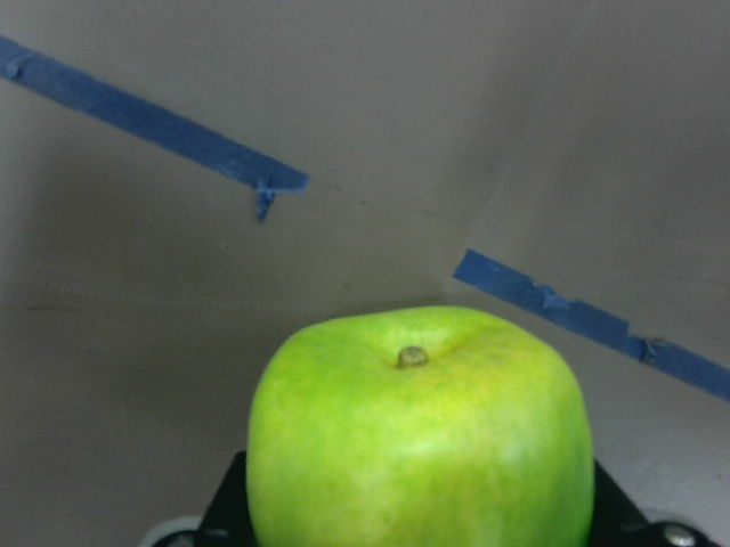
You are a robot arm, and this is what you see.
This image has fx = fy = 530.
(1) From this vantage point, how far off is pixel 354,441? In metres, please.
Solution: 0.108
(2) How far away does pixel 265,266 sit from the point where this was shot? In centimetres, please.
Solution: 15.5
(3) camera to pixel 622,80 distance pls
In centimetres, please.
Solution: 15.0
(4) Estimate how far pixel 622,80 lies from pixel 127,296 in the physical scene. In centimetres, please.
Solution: 15.5
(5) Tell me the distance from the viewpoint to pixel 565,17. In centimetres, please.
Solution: 14.5
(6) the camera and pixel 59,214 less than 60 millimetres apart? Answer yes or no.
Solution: no
